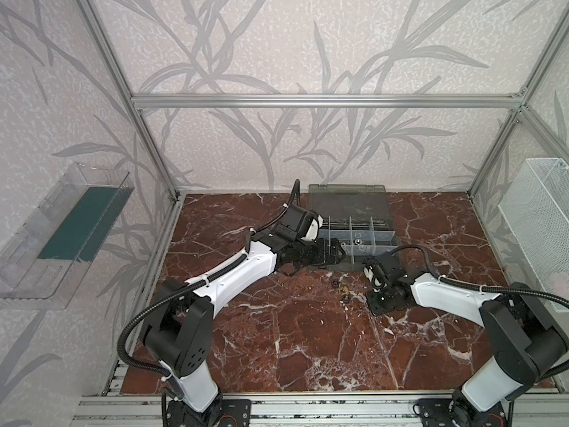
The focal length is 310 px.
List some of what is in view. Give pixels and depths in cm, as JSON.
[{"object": "aluminium back crossbar", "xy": [492, 101], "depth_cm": 96.9}, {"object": "aluminium frame post", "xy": [492, 154], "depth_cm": 111.4}]
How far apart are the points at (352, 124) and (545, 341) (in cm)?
80.7
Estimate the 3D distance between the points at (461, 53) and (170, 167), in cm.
103.8
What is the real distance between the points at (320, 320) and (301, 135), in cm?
61.6
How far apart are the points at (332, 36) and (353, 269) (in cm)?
67.8
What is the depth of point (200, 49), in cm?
87.2
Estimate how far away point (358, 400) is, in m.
0.789
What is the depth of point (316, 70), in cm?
92.0
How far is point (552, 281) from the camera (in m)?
0.759
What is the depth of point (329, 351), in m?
0.859
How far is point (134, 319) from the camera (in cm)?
42.9
